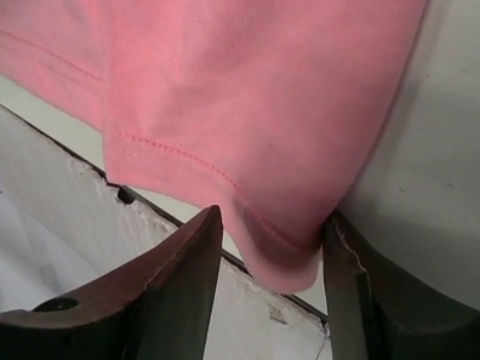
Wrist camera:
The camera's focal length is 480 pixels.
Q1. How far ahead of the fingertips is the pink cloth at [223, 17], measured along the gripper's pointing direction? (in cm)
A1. Estimated 2.3 cm.

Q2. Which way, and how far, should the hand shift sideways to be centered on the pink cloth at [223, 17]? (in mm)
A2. About 11 mm to the left.

